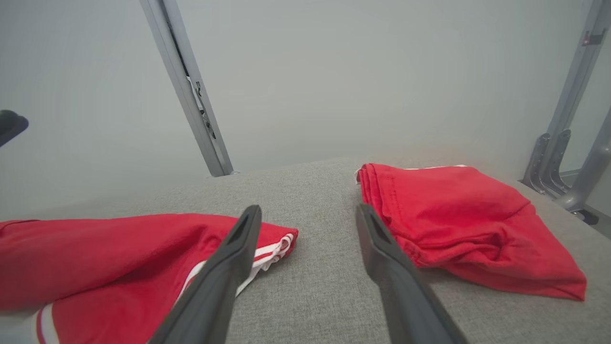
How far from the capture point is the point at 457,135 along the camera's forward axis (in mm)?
685

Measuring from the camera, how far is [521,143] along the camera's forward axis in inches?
27.41

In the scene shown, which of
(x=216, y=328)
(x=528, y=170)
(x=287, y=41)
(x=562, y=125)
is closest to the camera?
(x=216, y=328)

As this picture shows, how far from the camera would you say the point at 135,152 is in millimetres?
680

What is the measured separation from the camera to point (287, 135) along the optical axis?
68.1cm

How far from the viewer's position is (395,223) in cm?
17.8

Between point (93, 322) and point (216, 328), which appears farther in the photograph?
point (93, 322)

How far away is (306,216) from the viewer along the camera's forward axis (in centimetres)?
27.7

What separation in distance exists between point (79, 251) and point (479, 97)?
2.809 ft

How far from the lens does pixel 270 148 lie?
700 millimetres

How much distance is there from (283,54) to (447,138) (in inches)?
20.50

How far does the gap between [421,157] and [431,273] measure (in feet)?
0.815

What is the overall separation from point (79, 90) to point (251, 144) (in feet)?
1.487

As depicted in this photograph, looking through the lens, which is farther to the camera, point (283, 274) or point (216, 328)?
point (283, 274)

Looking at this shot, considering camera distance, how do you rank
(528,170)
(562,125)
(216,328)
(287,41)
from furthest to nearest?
(528,170) > (562,125) > (287,41) > (216,328)

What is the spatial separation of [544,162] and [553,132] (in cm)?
9.1

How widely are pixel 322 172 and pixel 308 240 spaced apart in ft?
0.542

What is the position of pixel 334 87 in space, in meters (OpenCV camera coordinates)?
(0.080, -0.269, 0.613)

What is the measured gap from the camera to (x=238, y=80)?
1.968ft

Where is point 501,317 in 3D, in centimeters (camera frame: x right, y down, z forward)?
(13.9, 8.9, 15.9)

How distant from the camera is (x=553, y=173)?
0.692 metres

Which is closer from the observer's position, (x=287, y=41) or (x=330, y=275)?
(x=330, y=275)

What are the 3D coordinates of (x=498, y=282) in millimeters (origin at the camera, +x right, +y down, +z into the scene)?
(144, 68, 169)
